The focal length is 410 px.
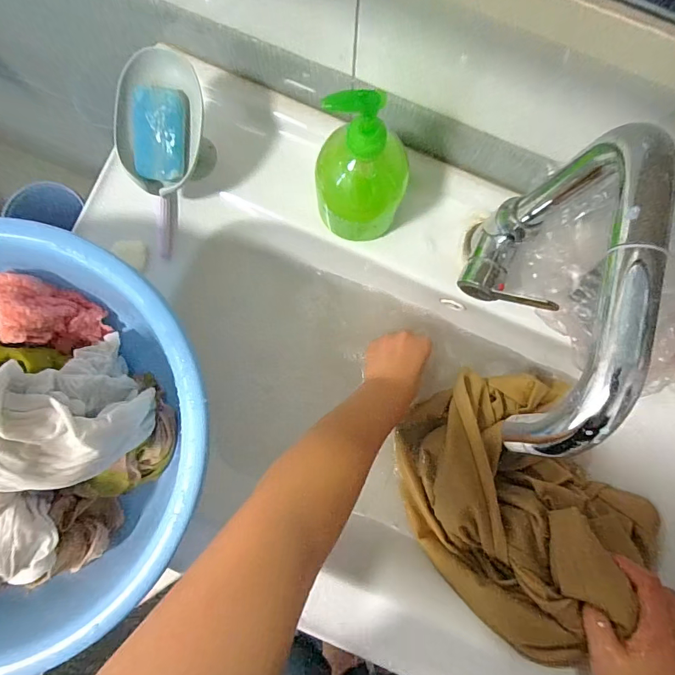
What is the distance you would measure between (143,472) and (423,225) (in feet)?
1.199

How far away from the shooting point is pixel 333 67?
350 mm

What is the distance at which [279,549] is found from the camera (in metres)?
0.235

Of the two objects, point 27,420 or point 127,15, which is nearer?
point 27,420

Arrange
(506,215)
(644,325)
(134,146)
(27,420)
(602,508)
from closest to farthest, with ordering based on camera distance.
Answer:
(644,325) < (27,420) < (506,215) < (134,146) < (602,508)

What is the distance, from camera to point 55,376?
320 millimetres

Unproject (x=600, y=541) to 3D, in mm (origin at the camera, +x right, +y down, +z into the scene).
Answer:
(247, 192, 383)

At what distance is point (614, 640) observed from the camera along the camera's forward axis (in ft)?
1.100

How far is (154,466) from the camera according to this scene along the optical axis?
1.264 feet

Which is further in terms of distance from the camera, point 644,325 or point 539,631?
point 539,631

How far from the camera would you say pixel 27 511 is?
309mm

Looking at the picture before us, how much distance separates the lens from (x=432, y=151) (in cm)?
40.5

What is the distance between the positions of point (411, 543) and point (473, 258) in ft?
1.036

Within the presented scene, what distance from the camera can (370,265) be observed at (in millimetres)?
476

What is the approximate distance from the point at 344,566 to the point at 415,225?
0.357 metres

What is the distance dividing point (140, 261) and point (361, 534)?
37.4 centimetres

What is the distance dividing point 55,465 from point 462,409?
0.373 meters

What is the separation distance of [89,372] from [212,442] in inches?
6.16

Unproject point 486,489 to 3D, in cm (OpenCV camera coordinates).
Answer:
(15.4, 15.6, 42.0)

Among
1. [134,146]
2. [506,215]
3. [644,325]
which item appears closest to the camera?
[644,325]

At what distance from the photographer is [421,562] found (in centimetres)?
44.3

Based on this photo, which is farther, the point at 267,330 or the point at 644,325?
the point at 267,330

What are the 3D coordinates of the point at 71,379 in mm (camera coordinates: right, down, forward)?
(-215, 34, 328)
